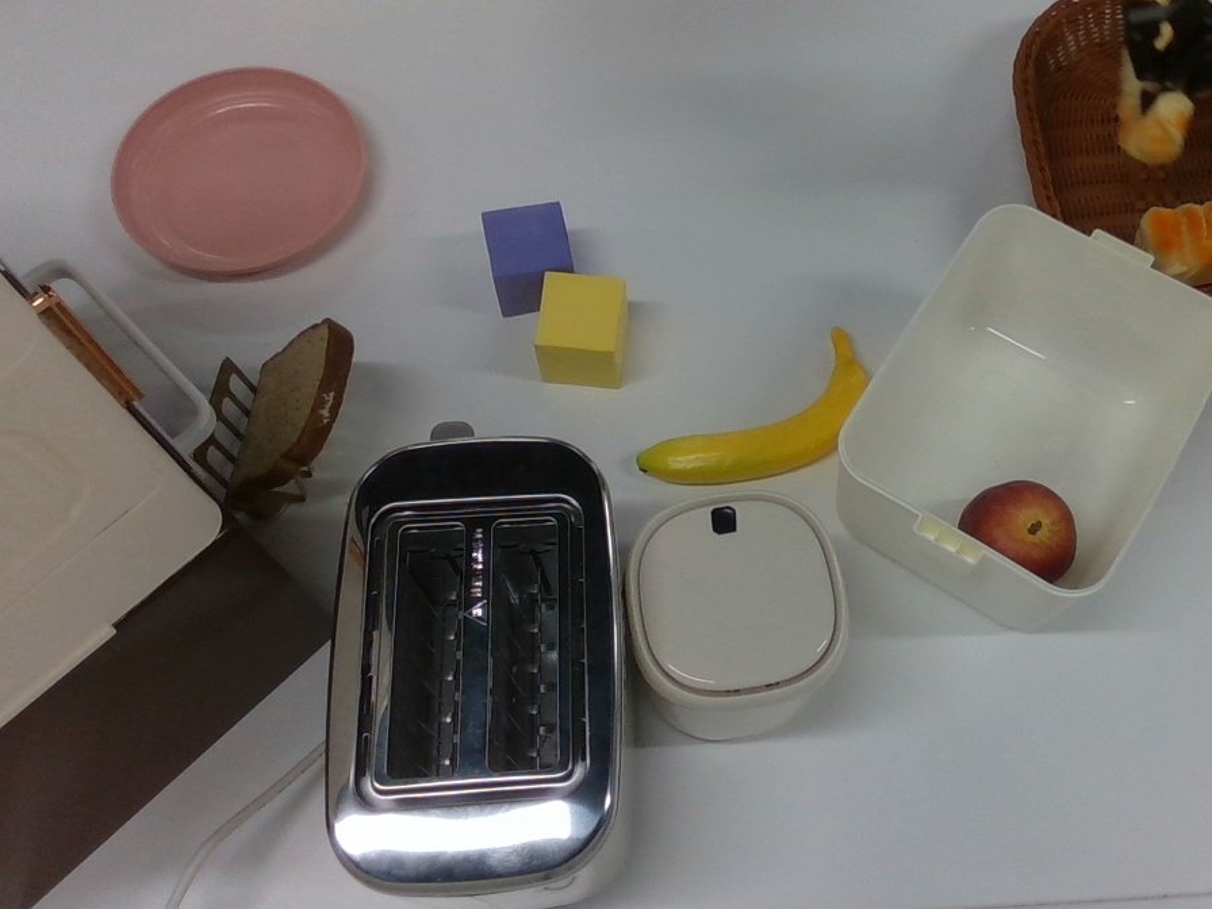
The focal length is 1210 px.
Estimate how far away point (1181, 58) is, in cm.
81.2
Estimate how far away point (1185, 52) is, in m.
0.808
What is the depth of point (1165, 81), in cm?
83.8
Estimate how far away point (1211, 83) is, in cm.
83.7
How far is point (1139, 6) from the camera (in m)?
0.798
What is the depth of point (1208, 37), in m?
0.780
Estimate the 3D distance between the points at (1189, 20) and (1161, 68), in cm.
5.6
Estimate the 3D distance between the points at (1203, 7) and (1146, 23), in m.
0.043
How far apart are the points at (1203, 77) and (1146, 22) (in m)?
0.075
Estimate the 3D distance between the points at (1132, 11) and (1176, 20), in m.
0.030
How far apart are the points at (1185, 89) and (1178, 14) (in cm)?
9.3
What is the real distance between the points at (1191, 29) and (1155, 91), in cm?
7.4
